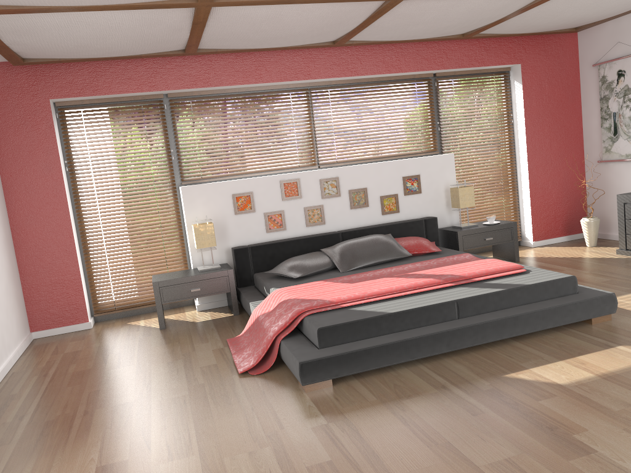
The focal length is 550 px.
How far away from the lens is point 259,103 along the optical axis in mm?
5546

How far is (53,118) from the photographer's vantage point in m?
4.90

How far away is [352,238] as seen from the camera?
17.9ft

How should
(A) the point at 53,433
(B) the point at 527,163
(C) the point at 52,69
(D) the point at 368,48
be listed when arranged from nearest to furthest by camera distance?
(A) the point at 53,433 < (C) the point at 52,69 < (D) the point at 368,48 < (B) the point at 527,163

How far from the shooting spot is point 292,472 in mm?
2272

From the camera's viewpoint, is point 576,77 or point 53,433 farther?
point 576,77

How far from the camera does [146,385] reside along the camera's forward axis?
3.47 m

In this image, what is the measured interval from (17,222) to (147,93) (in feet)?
5.40

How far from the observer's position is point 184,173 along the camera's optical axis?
5373mm

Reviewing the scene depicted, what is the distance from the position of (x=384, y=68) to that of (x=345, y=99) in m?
0.51

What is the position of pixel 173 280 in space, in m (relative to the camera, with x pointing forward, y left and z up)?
(4.74, 1.23, -0.38)

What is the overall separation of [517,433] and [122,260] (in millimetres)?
4060

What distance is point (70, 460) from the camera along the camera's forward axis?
260cm

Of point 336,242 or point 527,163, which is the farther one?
point 527,163

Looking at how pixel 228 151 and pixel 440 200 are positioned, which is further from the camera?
pixel 440 200

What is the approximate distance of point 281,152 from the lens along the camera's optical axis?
570cm

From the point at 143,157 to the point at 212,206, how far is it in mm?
846

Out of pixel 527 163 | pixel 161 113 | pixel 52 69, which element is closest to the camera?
pixel 52 69

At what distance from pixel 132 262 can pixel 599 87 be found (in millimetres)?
5390

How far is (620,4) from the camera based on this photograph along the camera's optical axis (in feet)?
16.0

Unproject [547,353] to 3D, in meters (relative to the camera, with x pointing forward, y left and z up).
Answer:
(3.20, -1.36, -0.69)

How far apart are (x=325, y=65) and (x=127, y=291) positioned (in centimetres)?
298

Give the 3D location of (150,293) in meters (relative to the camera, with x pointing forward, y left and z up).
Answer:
(5.38, 1.62, -0.56)
